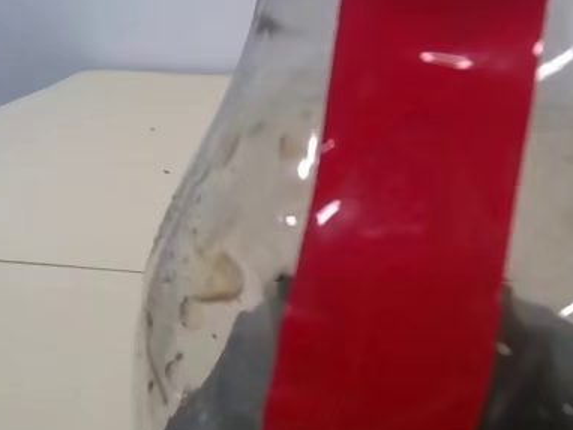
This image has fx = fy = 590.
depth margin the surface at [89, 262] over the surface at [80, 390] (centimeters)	7.4
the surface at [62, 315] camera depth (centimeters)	25.3
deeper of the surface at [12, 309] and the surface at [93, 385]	surface at [12, 309]
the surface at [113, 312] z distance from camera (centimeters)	24.5
